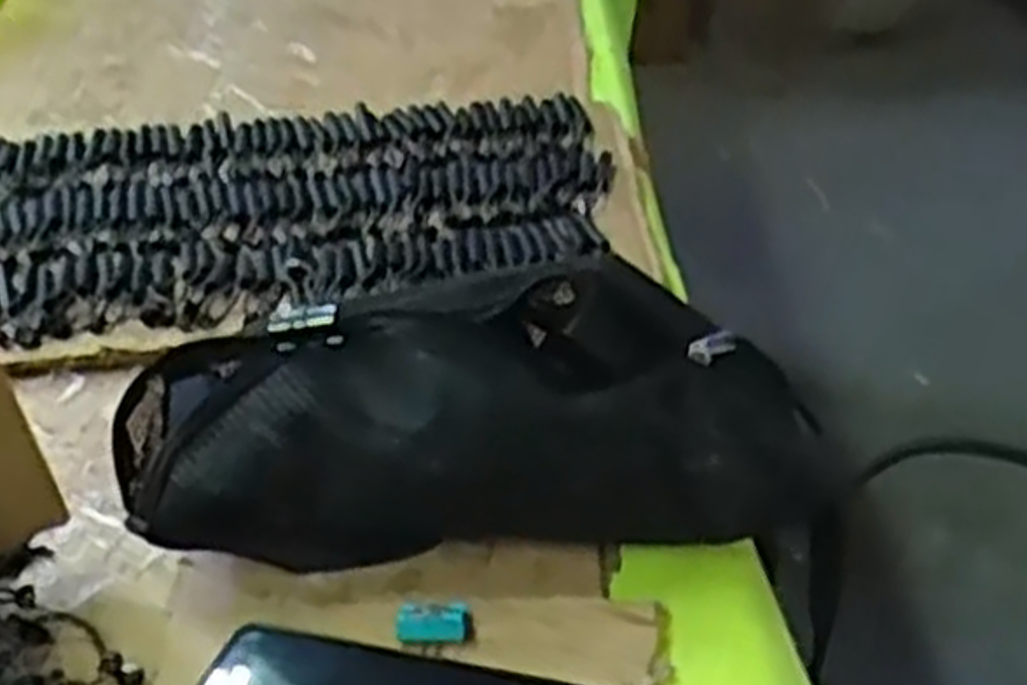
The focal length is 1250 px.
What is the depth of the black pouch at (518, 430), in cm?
50.0
